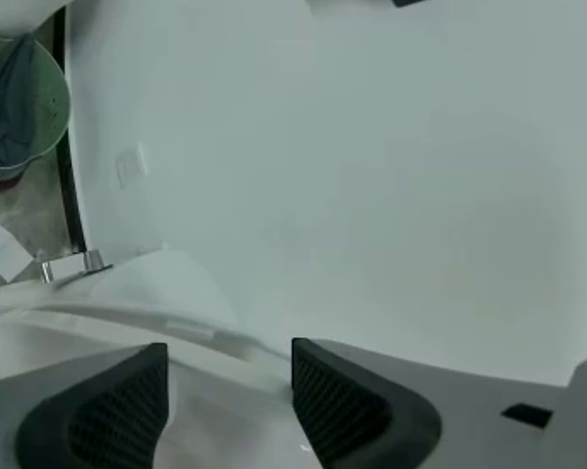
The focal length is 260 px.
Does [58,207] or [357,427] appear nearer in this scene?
[357,427]

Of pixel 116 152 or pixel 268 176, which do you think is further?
pixel 116 152

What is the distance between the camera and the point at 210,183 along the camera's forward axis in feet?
1.599

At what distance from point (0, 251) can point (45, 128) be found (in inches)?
14.37

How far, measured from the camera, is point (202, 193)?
495 mm

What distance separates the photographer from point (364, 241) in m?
0.432

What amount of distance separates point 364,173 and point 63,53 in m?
1.079

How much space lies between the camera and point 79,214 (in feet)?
1.957

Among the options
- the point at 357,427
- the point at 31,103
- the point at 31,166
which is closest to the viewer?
the point at 357,427

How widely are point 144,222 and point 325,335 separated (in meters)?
0.467

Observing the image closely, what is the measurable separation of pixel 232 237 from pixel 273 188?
12.5 centimetres

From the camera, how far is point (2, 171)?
28.5 centimetres

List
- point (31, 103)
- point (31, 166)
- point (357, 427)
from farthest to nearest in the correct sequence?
1. point (31, 166)
2. point (31, 103)
3. point (357, 427)

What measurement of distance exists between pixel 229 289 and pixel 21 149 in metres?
0.705

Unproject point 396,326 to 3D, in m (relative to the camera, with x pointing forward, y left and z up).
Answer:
(0.432, -0.178, -0.154)

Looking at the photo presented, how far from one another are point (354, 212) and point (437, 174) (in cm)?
14.5

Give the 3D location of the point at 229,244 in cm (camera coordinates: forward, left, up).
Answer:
(49.2, 12.4, -2.1)

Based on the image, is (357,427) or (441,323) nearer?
(357,427)

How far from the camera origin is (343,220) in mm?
437

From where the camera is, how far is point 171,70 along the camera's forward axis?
0.482 metres

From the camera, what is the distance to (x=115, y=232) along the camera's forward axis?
0.569 meters

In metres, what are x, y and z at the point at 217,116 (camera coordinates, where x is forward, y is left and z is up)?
(0.469, 0.145, 0.238)

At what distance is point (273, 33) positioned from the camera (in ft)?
1.386
